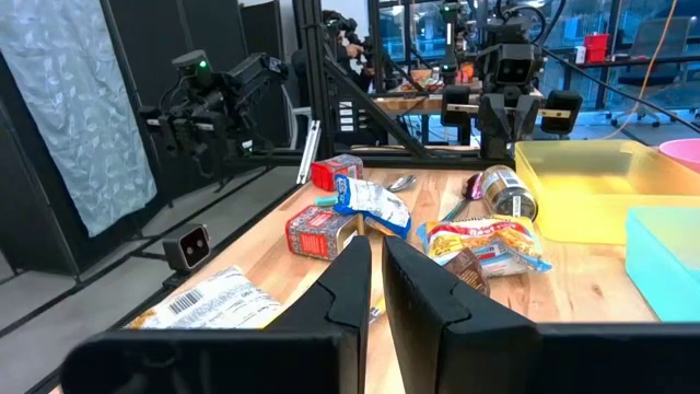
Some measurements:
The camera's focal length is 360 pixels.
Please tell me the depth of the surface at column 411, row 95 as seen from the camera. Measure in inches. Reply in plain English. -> The distance from the camera to the surface at column 411, row 95 is 68.1 in.
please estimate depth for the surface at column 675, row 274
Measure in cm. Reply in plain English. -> In this image, the depth of the surface at column 675, row 274 is roughly 28.1 cm.
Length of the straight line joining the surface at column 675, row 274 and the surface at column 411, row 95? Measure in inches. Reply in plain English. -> The segment joining the surface at column 675, row 274 and the surface at column 411, row 95 has a length of 60.9 in.
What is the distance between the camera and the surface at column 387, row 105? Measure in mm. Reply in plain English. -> The surface at column 387, row 105 sits 1754 mm from the camera.
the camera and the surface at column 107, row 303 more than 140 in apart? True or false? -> false
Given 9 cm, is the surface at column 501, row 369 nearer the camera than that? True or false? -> true
